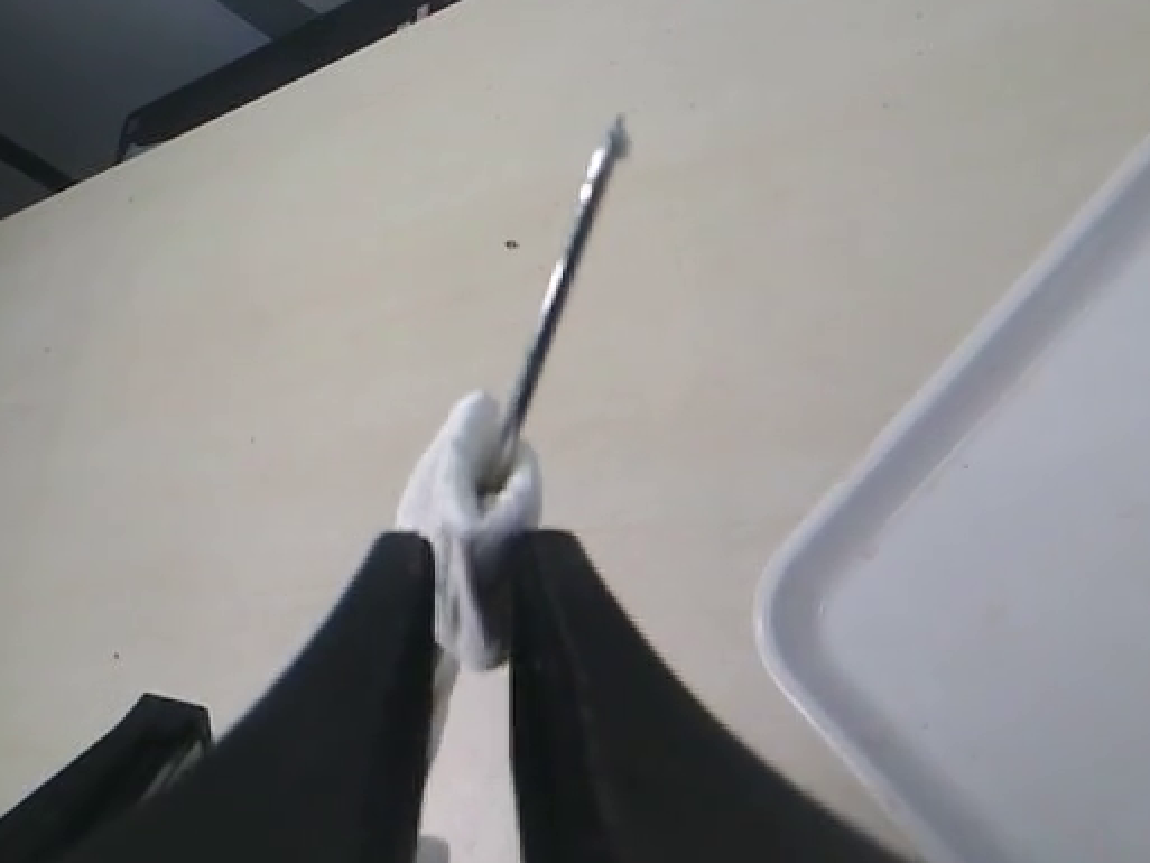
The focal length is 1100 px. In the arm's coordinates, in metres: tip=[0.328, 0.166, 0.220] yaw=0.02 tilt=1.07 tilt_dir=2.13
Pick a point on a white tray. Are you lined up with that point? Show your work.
White tray: pixel (980, 619)
Going straight down, the gripper lands at: (1115, 793)
Offset right in the picture ~ -0.024 m
Offset up in the picture ~ 0.045 m
Picture right, in the arm's axes = (cos(yaw), sin(yaw)) = (cos(0.02), sin(0.02)) = (1.000, 0.020)
Picture up, in the arm's axes = (-sin(yaw), cos(yaw)) = (-0.020, 1.000)
Move = offset right * picture right + offset up * picture up = -0.024 * (1.000, 0.020) + 0.045 * (-0.020, 1.000) = (-0.025, 0.045) m
New position = tip + move = (0.328, 0.166) + (-0.025, 0.045) = (0.303, 0.211) m
Length of the move = sqrt((-0.025)**2 + 0.045**2) = 0.051 m
Lined up (within 0.02 m)? 0.051 >= 0.02, so no
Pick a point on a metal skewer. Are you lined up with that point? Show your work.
Metal skewer: pixel (615, 128)
Going straight down, the gripper lands at: (1115, 793)
Offset right in the picture ~ -0.140 m
Offset up in the picture ~ 0.284 m
Picture right, in the arm's axes = (cos(yaw), sin(yaw)) = (cos(0.02), sin(0.02)) = (1.000, 0.020)
Picture up, in the arm's axes = (-sin(yaw), cos(yaw)) = (-0.020, 1.000)
Move = offset right * picture right + offset up * picture up = -0.140 * (1.000, 0.020) + 0.284 * (-0.020, 1.000) = (-0.146, 0.281) m
New position = tip + move = (0.328, 0.166) + (-0.146, 0.281) = (0.182, 0.447) m
Length of the move = sqrt((-0.146)**2 + 0.281**2) = 0.317 m
Lined up (within 0.02 m)? 0.317 >= 0.02, so no
